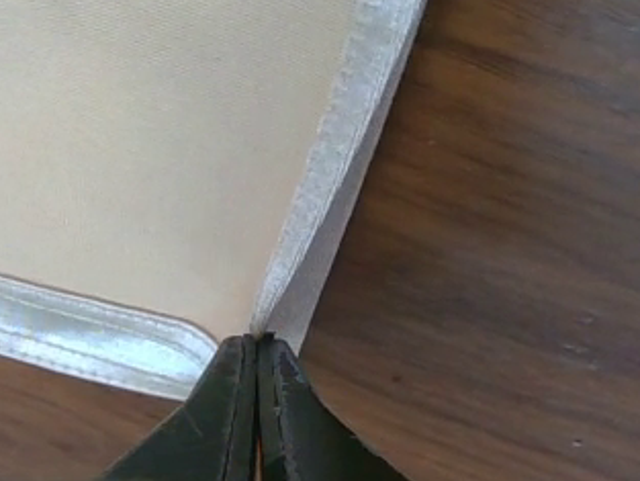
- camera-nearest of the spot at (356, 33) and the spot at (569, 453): The spot at (356, 33)
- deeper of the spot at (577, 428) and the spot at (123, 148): The spot at (577, 428)
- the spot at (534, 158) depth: 12.7 centimetres
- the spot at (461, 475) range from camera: 18.4 centimetres
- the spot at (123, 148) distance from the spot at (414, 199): 5.0 centimetres
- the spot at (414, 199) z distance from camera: 13.5 centimetres
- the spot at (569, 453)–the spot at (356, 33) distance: 10.6 centimetres
